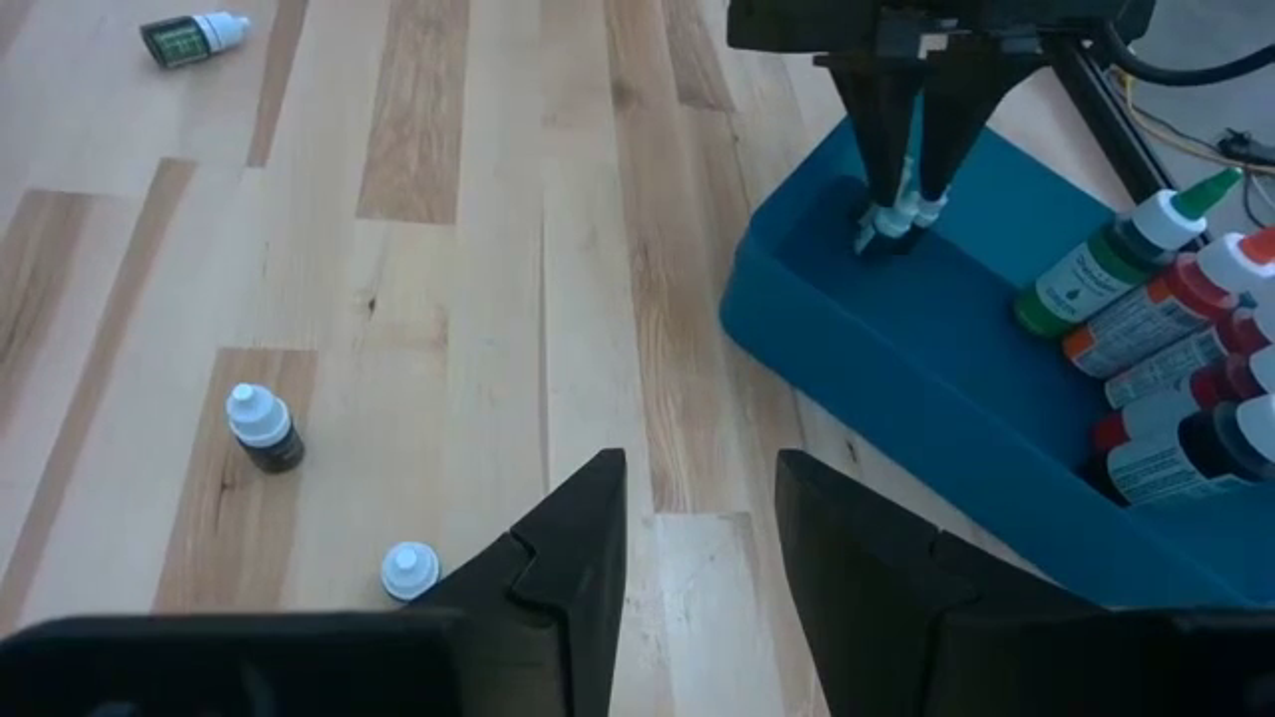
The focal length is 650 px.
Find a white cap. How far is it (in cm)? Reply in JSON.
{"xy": [409, 566], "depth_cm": 19.6}
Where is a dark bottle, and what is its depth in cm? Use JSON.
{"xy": [263, 429], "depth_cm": 21.7}
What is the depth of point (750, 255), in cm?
27.6
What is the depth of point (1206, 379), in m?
0.30
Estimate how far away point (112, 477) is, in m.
0.23
